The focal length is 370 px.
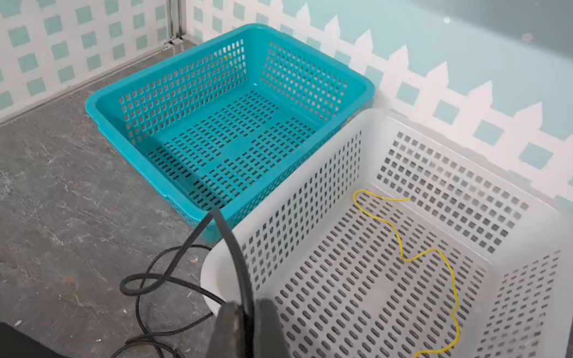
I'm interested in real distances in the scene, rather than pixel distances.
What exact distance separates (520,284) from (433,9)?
12.98 inches

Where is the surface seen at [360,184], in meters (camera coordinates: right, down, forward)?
(0.104, 0.004, 0.557)

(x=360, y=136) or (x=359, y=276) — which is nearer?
(x=359, y=276)

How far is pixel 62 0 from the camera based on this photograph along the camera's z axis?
582 millimetres

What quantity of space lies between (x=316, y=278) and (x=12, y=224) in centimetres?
38.4

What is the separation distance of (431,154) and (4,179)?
0.585m

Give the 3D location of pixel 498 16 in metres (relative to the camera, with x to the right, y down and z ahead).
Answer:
(0.262, -0.193, 0.462)

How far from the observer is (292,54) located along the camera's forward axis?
2.022 feet

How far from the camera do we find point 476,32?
1.593 feet

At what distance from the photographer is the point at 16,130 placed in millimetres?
537

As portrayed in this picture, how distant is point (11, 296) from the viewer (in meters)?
0.394

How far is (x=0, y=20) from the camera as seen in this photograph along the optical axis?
20.58 inches

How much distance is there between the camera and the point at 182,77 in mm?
553

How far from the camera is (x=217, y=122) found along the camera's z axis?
0.609 metres

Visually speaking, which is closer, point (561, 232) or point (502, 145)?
point (561, 232)

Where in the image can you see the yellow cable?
(454, 299)

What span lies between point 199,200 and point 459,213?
1.124 ft

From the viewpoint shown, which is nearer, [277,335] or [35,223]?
[277,335]
